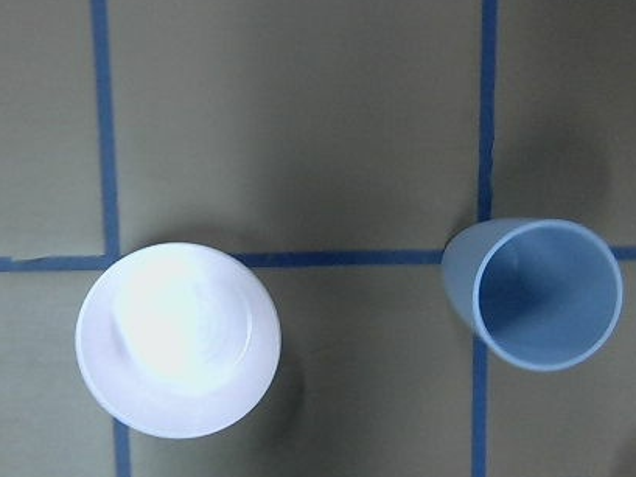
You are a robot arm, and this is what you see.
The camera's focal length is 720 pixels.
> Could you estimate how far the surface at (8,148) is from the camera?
44.0 centimetres
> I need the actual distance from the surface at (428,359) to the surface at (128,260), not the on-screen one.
20.6 centimetres
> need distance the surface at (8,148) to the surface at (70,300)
10.4 centimetres
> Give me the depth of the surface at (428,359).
48.0 centimetres
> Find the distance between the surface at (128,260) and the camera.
42.1 centimetres
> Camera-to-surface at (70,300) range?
45.6 centimetres
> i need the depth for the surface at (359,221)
46.4 centimetres
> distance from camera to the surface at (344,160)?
45.9 centimetres
